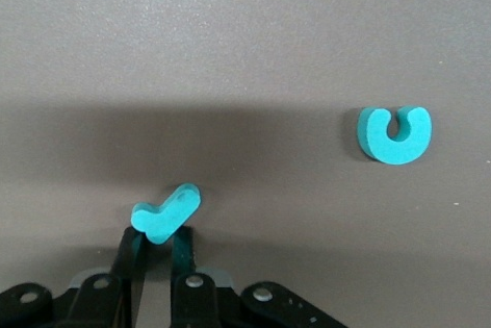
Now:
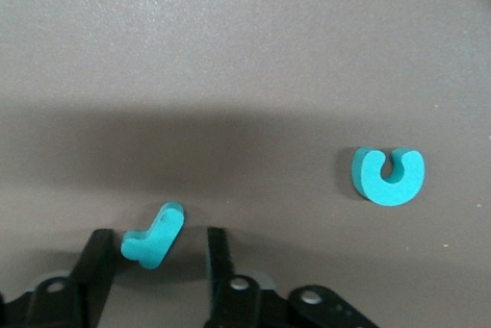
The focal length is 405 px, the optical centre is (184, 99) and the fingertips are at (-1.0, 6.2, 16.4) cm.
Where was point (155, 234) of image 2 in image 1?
[169, 211]
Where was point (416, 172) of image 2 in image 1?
[423, 129]
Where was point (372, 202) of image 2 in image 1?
[380, 162]
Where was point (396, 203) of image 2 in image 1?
[404, 162]
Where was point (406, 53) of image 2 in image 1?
[407, 10]
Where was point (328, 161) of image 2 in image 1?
[333, 123]
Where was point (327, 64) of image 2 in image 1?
[327, 24]
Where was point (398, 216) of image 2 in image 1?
[406, 175]
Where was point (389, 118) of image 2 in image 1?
[394, 76]
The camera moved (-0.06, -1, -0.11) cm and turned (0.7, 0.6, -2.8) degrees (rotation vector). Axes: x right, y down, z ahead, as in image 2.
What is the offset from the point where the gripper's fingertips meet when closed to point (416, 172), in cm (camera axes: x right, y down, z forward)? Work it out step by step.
Match in image 1: (423, 129)
Lens distortion: small
Without the rotation = (423, 129) rotated by (-0.7, -0.6, 2.8) degrees = (416, 145)
Disparity in y = 145 - 172 = -27 px
Pixels from centre = 145 - 99 = 46 px
Depth = (focal length * move down - pixels from centre * move ahead) / disparity = (405 * (-1) - 46 * (-0.11)) / (-27) = (-405 - (-5.06)) / (-27) = -399.94 / (-27) = 14.8 cm
Right of the camera = (x - centre x) * depth / focal length = (416 - 184) * 14.8 / 405 = 8.5 cm
Down from the camera = (y - centre y) * depth / focal length = (172 - 99) * 14.8 / 405 = 2.7 cm
From the fingertips = (right, down, depth) - fingertips = (8.5, 2.7, 14.8) - (-1.0, 6.2, 16.4) = (9.5, -3.5, -1.6) cm
Between the fingers? no
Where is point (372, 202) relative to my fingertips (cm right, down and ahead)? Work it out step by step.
Match in image 1: (380, 162)
Lens distortion: small
Without the rotation = (380, 162) rotated by (-0.7, -0.6, 2.8) degrees = (372, 176)
Disparity in y = 176 - 202 = -26 px
Pixels from centre = 176 - 99 = 77 px
Depth = (focal length * move down - pixels from centre * move ahead) / disparity = (405 * (-1) - 77 * (-0.11)) / (-26) = (-405 - (-8.47)) / (-26) = -396.53 / (-26) = 15.3 cm
Right of the camera = (x - centre x) * depth / focal length = (372 - 184) * 15.3 / 405 = 7.1 cm
Down from the camera = (y - centre y) * depth / focal length = (202 - 99) * 15.3 / 405 = 3.9 cm
From the fingertips = (right, down, depth) - fingertips = (7.1, 3.9, 15.3) - (-1.0, 6.2, 16.4) = (8.1, -2.3, -1.1) cm
Between the fingers? no
